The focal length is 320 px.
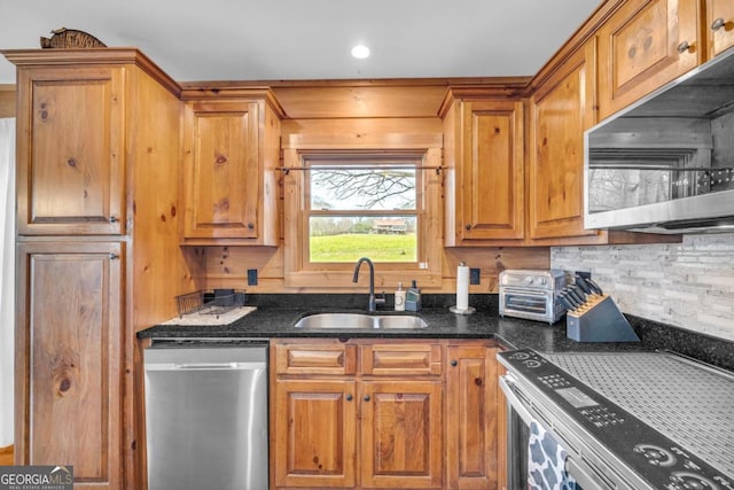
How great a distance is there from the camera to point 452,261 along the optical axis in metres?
2.27

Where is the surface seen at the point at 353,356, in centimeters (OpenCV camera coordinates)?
(-7, 58, 165)

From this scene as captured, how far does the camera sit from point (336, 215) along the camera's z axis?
2.33 m

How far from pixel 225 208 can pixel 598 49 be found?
206 cm

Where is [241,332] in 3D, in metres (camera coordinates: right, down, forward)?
(-0.65, 0.45, 1.64)

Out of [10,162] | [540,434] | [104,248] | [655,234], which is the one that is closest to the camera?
[540,434]

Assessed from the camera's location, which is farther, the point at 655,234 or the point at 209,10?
the point at 209,10

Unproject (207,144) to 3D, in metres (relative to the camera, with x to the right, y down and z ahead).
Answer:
(-0.99, -0.62, 1.96)

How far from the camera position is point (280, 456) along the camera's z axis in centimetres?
164

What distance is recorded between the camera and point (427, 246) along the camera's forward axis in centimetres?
228

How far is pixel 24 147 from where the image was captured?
1.57 m

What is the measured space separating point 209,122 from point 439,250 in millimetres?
1716

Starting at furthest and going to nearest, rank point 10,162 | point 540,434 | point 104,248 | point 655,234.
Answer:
1. point 10,162
2. point 104,248
3. point 655,234
4. point 540,434

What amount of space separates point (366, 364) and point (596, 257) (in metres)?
1.42

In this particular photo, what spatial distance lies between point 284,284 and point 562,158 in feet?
6.06

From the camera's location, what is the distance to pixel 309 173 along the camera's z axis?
7.66ft

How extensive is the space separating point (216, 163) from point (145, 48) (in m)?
0.79

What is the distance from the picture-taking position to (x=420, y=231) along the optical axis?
231 cm

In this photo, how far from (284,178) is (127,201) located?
0.95 m

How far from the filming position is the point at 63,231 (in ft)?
5.14

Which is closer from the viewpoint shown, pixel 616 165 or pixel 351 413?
pixel 616 165

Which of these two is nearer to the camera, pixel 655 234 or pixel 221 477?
pixel 655 234

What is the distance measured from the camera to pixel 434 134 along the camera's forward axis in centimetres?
225
